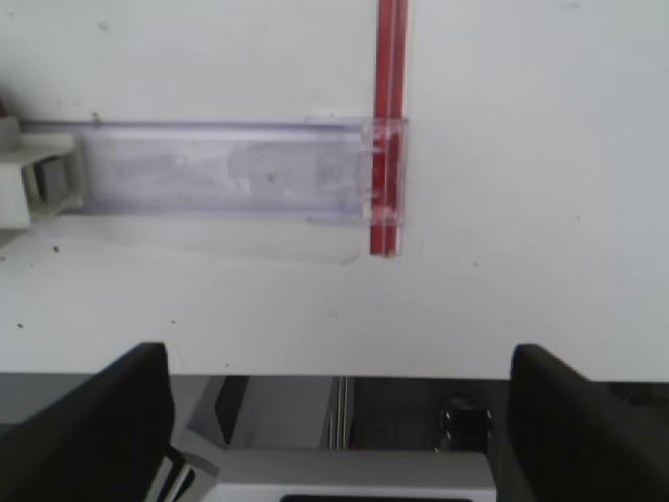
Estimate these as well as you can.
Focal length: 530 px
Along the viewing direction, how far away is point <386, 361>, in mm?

224 millimeters.

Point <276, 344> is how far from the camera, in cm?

22.2 centimeters.

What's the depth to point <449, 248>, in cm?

20.5 centimeters.

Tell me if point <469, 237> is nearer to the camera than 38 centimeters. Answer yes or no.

Yes.

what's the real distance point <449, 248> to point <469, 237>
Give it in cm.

0.9 centimeters.

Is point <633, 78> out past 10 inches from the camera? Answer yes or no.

No.

